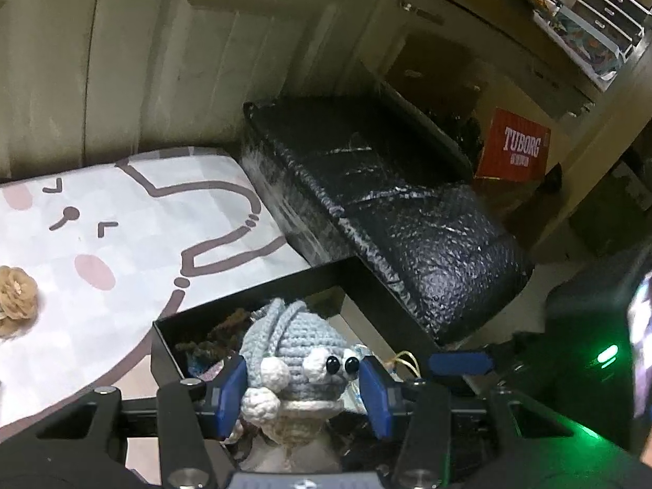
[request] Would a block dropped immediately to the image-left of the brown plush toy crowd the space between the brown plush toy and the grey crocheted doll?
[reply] no
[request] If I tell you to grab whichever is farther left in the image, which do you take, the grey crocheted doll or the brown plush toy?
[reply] the brown plush toy
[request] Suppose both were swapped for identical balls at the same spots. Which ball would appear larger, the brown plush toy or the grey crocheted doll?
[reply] the grey crocheted doll
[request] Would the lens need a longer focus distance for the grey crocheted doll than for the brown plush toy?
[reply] no
